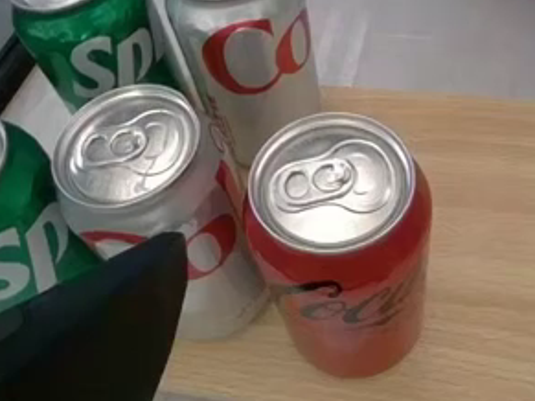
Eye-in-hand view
(1) If a detector's box slid from the red can at (x=341, y=201) onto the Diet Coke can at (x=238, y=17) by mistake, did it slide left or right?
Solution: Left.
(2) Tap the green can at (x=87, y=26) on its right side, camera view. Does the green can at (x=87, y=26) end up farther or closer, relative to the Diet Coke can at (x=238, y=17)?
Solution: Farther.
(3) If someone named the wrong side of the red can at (x=341, y=201) for the green can at (x=87, y=26) from the camera's view, which side would the error say: left or right?
Solution: Right.
(4) Starting a slow upward pan at the bottom of the picture, which would a viewer see before the other: the red can at (x=341, y=201) or the Diet Coke can at (x=238, y=17)?
Solution: The red can.
